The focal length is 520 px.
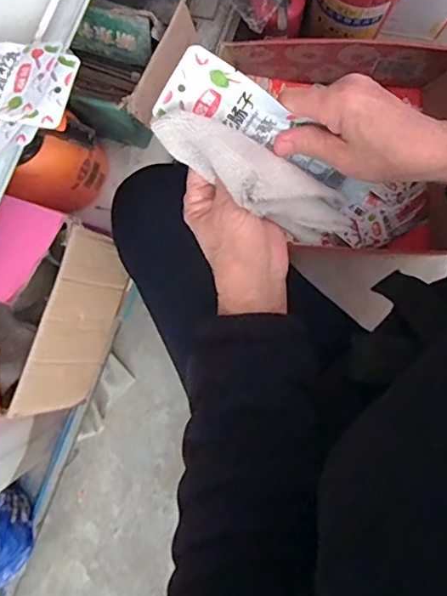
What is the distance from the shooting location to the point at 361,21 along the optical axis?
674mm

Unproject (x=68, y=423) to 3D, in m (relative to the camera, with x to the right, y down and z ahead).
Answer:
(-0.221, 0.165, 0.827)

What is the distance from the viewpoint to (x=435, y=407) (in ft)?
0.846

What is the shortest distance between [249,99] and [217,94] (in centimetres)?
2.3

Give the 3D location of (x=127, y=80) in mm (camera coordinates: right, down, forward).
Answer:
(-141, -319, 709)

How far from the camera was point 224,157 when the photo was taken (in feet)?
1.025

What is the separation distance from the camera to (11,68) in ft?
1.264

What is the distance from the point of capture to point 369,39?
71.0 centimetres

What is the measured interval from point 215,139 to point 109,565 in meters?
0.861

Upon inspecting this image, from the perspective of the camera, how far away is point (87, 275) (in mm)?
587

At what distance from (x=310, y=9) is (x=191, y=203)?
1.794ft

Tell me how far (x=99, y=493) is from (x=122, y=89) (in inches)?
26.46

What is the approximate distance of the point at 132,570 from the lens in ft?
3.235

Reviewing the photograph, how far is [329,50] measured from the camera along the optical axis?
2.407 feet

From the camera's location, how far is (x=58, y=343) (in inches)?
23.05

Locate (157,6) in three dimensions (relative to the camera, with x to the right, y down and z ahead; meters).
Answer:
(-0.101, -0.441, 0.707)
